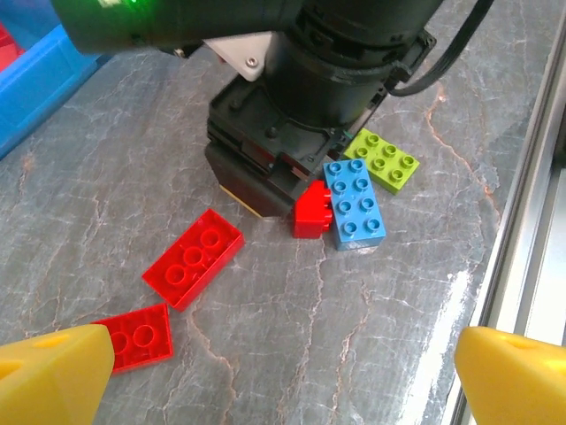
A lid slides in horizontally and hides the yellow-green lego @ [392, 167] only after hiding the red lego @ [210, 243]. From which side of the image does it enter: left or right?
left
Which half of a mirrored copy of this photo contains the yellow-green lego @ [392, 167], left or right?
left
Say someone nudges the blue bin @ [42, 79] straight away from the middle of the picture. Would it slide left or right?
left
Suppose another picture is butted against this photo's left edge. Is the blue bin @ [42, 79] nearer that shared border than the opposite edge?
yes
